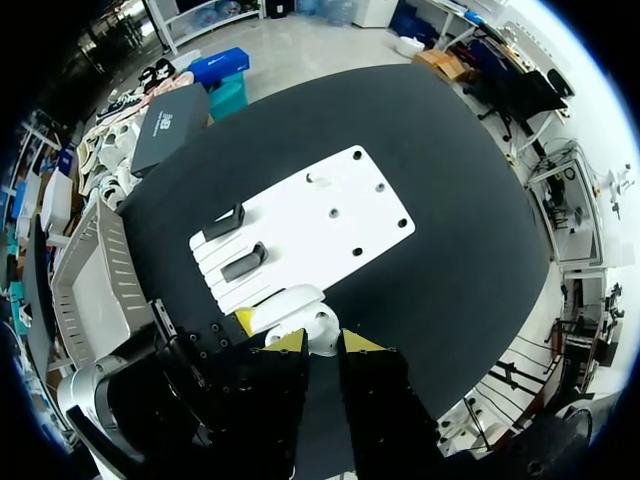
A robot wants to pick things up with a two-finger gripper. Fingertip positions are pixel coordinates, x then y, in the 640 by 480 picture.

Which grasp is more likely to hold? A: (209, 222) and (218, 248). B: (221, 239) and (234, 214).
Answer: A

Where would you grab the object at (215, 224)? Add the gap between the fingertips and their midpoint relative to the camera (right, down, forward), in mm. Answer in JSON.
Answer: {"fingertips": [[222, 213], [234, 239]], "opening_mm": 43, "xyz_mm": [-130, -33, 264]}

